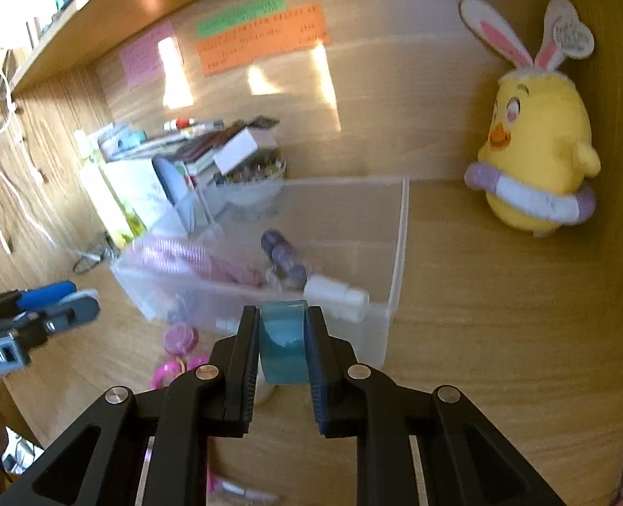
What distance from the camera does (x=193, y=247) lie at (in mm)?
206

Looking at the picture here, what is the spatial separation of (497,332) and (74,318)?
30.5 centimetres

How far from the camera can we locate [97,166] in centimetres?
33.1

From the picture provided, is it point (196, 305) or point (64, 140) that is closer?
point (196, 305)

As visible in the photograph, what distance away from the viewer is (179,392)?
0.207 feet

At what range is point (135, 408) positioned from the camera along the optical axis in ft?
0.192

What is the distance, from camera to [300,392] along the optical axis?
198mm

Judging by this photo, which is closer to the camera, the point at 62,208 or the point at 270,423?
the point at 270,423

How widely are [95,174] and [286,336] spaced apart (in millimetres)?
407

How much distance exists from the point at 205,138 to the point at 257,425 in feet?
1.196

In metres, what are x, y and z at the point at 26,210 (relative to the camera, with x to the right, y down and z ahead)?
(-0.472, -0.069, 0.316)

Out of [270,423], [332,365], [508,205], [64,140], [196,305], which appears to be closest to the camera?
[332,365]

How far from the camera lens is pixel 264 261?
32.9cm

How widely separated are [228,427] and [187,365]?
201mm

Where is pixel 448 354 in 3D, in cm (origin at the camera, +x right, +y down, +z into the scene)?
(10.5, 7.6, 19.6)

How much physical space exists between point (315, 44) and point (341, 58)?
3.9cm

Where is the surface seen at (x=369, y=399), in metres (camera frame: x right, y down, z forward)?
(0.015, 0.037, 0.067)

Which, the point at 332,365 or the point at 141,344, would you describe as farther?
the point at 141,344

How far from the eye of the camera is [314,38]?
1.041 feet

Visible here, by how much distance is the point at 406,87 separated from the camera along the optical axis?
33.0 centimetres

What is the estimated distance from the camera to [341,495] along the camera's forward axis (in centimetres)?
13.3

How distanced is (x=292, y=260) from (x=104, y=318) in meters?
0.255

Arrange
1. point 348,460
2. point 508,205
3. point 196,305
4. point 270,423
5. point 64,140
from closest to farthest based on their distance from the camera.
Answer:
1. point 348,460
2. point 270,423
3. point 196,305
4. point 508,205
5. point 64,140
